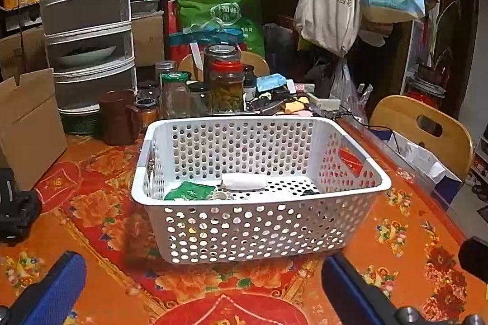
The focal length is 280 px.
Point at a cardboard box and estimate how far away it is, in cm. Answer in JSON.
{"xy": [15, 131], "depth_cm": 42.3}
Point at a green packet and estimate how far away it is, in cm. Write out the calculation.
Location: (187, 190)
Edges: (170, 191), (214, 190)
Size in pixels = √((214 - 170)² + (191 - 190)²) = 44 px
Actual size ≈ 7.4 cm
Depth = focal length · actual size / size in pixels = 280 · 7.4 / 44 = 47.1 cm
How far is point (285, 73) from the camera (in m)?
1.262
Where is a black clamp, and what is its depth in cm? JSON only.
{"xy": [6, 205], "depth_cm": 36.4}
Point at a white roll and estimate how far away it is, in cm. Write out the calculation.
Location: (244, 181)
Edges: (220, 182), (267, 182)
Size in pixels = 267 - 220 = 47 px
Actual size ≈ 7.9 cm
Depth = focal length · actual size / size in pixels = 280 · 7.9 / 47 = 47.1 cm
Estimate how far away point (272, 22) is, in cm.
122.4
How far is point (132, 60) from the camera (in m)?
0.689
